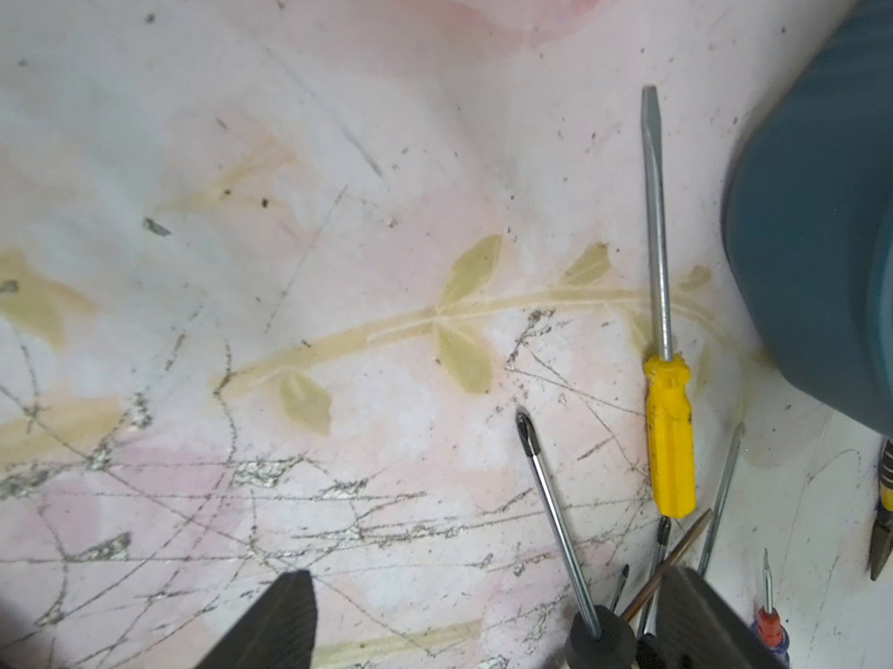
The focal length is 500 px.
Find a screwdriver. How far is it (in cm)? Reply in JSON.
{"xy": [666, 406], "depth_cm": 19.5}
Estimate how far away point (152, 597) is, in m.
0.133
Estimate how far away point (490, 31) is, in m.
0.134
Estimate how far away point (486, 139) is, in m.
0.142
